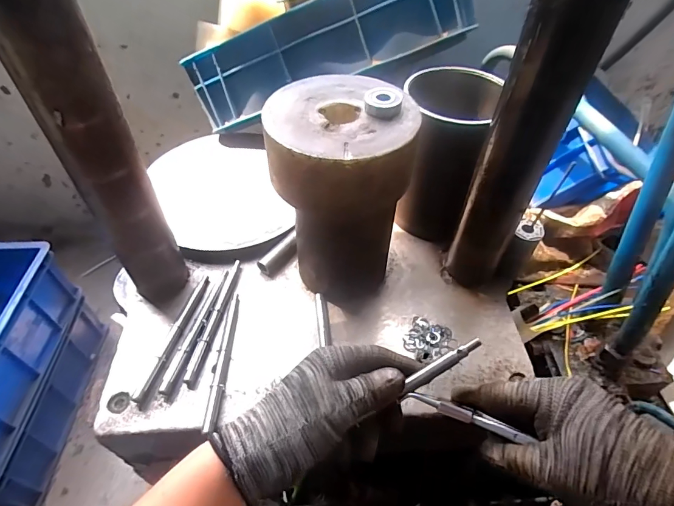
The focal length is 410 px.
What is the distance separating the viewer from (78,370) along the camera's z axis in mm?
833

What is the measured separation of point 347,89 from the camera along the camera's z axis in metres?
0.415

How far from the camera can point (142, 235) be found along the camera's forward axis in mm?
432

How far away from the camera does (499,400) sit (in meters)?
0.310

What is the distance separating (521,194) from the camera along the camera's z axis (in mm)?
422

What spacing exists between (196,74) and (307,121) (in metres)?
0.356

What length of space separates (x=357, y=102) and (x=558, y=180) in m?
0.458

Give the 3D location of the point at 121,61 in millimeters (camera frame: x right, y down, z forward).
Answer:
(-448, -397, 855)

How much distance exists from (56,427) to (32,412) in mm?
77

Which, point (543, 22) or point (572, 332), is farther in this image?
point (572, 332)

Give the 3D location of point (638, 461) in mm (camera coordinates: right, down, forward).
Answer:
(183, 127, 250)

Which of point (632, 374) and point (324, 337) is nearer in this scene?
point (324, 337)

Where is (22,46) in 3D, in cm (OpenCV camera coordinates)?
(-21.5, -14.1, 28.2)

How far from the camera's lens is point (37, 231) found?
1171 millimetres

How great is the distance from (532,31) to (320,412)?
327mm

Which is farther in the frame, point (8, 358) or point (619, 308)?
point (8, 358)

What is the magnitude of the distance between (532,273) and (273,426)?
53.3cm

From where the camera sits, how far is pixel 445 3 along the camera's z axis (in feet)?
1.864

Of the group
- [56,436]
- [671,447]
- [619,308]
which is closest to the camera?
[671,447]

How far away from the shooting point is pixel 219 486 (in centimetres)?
27.2

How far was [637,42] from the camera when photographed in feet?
3.009

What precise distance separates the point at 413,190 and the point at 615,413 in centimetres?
34.6

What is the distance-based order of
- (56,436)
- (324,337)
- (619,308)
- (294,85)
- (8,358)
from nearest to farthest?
1. (294,85)
2. (324,337)
3. (619,308)
4. (8,358)
5. (56,436)
